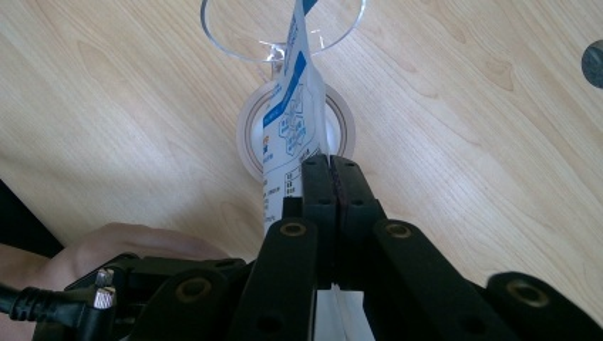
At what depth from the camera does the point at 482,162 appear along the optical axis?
303mm

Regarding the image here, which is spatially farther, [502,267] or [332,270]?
[502,267]

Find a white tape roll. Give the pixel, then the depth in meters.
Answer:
(249,135), 0.204 meters

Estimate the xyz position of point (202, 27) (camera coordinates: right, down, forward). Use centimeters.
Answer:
(-9.3, -13.6, 29.3)

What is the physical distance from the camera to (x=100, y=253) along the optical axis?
170mm

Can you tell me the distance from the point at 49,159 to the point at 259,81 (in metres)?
0.211

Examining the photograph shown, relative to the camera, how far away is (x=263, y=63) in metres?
0.292

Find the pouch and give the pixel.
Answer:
(289, 135)

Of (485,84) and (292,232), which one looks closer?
(292,232)

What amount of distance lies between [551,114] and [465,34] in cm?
11.7

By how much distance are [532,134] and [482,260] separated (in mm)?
135

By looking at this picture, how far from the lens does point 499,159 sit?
0.997ft

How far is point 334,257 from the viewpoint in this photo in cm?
8.6

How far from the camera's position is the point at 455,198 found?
30.2 cm

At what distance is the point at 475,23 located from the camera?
0.991 feet

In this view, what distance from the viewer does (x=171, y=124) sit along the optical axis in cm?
29.2

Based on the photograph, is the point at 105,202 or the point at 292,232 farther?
the point at 105,202

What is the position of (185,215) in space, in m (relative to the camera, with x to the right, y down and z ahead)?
(-0.109, 0.043, 0.292)

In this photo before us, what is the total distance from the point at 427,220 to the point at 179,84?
0.891 feet
